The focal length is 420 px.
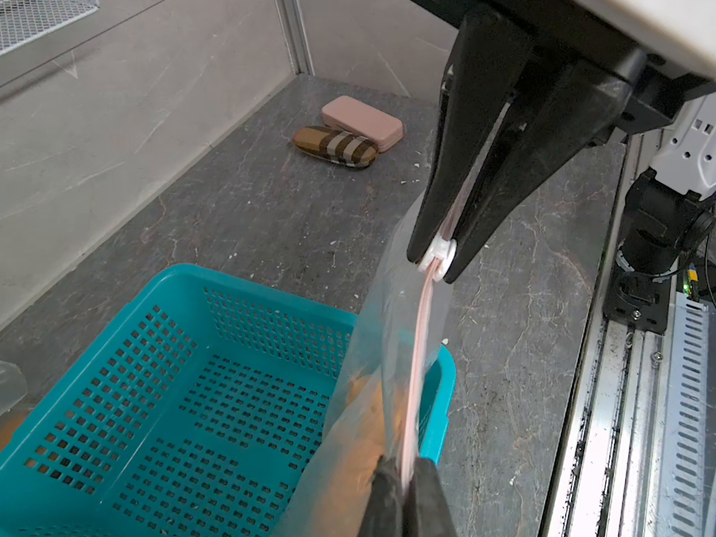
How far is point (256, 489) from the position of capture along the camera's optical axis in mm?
444

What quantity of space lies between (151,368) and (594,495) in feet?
1.555

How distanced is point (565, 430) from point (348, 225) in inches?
15.50

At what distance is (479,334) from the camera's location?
509 millimetres

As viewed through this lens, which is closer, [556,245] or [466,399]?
[466,399]

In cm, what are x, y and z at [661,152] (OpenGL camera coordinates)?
(32.0, 11.4, -40.5)

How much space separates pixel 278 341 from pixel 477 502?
0.260 metres

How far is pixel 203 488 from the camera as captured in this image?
1.494ft

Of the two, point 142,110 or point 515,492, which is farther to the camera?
point 142,110

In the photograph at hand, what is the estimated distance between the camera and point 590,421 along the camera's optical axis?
42.8cm

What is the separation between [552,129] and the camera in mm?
115

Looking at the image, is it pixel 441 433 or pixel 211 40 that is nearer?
pixel 441 433

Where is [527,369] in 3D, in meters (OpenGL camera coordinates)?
(0.197, -0.109, -0.471)

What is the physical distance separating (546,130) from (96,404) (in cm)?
48.5

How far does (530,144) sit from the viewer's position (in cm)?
11.8

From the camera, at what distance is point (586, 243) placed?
0.566 metres

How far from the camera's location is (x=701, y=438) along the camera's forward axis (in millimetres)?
396

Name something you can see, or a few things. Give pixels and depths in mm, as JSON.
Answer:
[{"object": "white slider", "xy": [439, 255], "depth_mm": 137}]
